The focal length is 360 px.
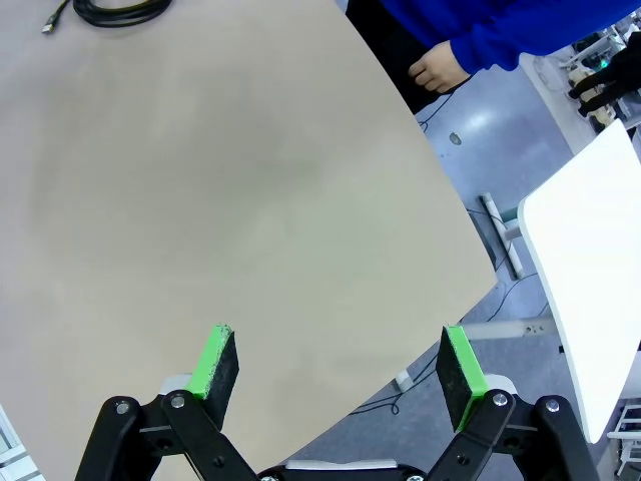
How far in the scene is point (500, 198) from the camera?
6.374 ft

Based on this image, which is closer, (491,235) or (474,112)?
(491,235)

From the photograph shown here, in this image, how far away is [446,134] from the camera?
1.864 m

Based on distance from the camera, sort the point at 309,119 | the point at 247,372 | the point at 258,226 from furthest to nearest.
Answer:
1. the point at 309,119
2. the point at 258,226
3. the point at 247,372

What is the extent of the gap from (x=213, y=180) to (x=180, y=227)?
59 millimetres

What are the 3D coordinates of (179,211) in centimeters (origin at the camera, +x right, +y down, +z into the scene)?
(-13.6, -3.8, 32.9)

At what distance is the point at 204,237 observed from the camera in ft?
1.095

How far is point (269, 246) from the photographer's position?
1.174 ft

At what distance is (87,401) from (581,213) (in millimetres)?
919

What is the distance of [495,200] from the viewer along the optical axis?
1.919m

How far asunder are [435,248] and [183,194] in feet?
0.984

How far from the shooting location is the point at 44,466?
0.715ft

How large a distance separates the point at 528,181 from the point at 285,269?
2.308 m

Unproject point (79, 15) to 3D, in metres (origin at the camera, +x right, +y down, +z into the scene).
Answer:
(-0.306, -0.298, 0.312)

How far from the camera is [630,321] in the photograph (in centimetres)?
72.0

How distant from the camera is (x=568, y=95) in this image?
2.867m

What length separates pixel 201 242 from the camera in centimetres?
33.2

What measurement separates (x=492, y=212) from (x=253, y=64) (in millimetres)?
1749

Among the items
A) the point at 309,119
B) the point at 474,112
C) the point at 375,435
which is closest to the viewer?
the point at 309,119

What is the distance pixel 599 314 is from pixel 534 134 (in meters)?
2.215

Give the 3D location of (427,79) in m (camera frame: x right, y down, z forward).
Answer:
(0.213, -0.352, 0.667)

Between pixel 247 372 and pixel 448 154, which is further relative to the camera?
pixel 448 154

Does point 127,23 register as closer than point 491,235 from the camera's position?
Yes
